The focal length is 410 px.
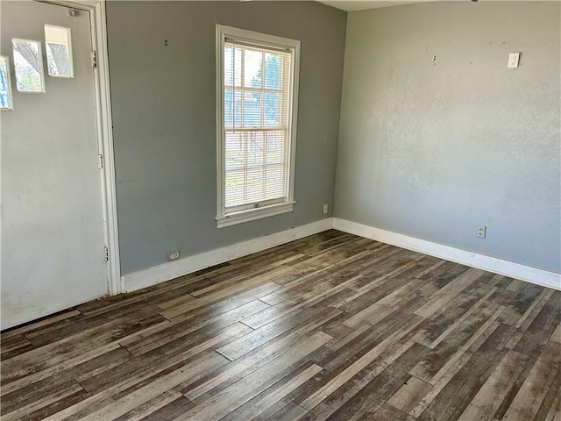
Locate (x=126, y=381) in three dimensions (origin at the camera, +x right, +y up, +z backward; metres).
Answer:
(-0.84, -0.94, -2.23)

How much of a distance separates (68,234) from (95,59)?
123cm

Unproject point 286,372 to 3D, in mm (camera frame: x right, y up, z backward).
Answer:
(33, -940, -2365)

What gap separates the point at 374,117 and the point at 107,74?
286 cm

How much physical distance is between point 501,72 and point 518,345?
93.0 inches

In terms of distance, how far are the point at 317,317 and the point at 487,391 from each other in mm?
1169

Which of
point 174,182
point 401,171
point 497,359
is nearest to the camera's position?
point 497,359

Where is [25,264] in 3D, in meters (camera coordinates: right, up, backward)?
(-1.70, -0.36, -2.71)

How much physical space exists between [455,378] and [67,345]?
2.36m

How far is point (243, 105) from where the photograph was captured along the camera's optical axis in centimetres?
378

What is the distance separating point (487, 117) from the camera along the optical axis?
3779 mm

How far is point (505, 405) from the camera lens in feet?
7.07

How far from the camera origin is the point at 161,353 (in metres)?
2.50

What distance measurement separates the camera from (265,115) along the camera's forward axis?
13.2 ft

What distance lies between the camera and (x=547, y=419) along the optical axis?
206 cm

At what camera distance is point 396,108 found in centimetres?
438

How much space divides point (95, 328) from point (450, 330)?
8.05 ft

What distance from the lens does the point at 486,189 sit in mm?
3893

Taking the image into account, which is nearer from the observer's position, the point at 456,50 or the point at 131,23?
the point at 131,23

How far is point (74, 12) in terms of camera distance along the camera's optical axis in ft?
8.74

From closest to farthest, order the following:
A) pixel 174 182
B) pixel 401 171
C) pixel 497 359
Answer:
pixel 497 359 → pixel 174 182 → pixel 401 171

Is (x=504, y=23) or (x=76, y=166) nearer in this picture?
(x=76, y=166)

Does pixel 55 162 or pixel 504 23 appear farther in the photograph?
pixel 504 23
